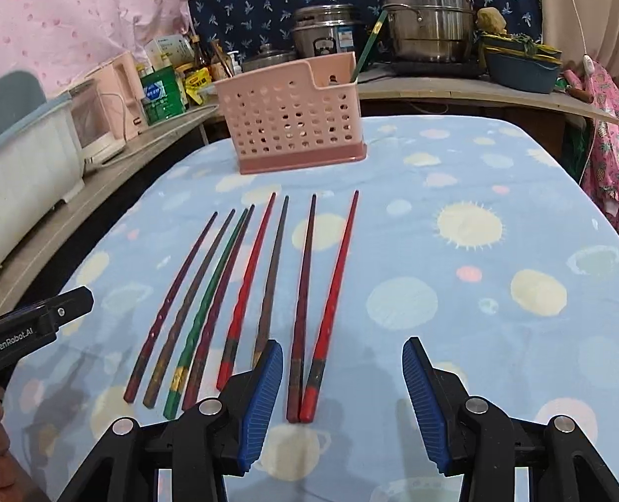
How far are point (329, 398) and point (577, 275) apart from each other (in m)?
0.213

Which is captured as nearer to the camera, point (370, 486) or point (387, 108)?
point (370, 486)

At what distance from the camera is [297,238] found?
0.285m

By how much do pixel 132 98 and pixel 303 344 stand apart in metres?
0.816

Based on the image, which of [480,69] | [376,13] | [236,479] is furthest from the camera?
[376,13]

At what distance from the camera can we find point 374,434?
0.455 ft

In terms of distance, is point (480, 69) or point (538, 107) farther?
point (480, 69)

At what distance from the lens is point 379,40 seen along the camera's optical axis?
1008 mm

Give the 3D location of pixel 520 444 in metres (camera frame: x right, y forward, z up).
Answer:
(0.053, 0.053, -0.049)

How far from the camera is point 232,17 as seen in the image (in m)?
1.016

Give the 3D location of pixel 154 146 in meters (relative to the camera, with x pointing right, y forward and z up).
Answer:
(-0.302, 0.519, 0.204)

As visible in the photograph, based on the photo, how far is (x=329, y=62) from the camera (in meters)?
0.368

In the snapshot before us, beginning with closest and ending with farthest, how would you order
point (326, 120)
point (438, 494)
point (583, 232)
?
point (438, 494), point (583, 232), point (326, 120)

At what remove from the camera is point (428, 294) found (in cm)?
20.2

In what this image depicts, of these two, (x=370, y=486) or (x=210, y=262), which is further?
(x=210, y=262)

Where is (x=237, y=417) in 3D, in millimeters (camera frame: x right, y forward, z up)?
(-20, 73, -44)

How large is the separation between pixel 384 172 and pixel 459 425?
1.071 ft

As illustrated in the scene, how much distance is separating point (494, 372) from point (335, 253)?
157 mm

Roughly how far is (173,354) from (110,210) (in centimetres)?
37.9

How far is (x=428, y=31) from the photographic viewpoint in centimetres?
63.7

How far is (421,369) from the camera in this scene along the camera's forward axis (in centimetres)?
9.1

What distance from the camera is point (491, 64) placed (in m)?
0.618

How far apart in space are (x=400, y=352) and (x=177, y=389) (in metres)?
0.152
